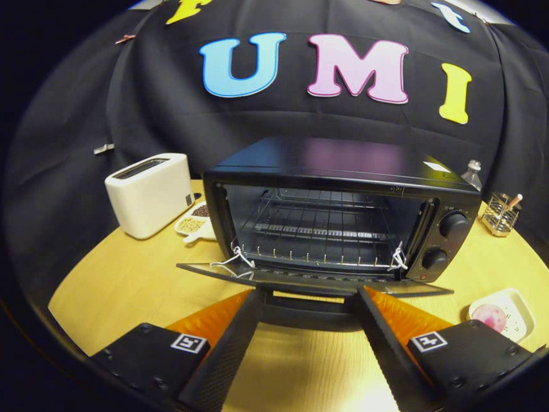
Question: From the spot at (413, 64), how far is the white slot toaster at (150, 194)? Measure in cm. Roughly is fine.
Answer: Just about 94 centimeters.

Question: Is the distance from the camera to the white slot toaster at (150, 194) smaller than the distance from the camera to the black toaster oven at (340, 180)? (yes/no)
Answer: no

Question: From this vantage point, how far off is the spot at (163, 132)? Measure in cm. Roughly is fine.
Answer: Roughly 71 centimeters from the viewpoint.

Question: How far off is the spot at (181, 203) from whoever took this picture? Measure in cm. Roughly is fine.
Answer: It's about 49 centimeters away.

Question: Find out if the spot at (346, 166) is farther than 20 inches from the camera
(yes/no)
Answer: no

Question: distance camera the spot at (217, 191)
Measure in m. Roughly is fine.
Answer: The spot at (217, 191) sits about 0.24 meters away.

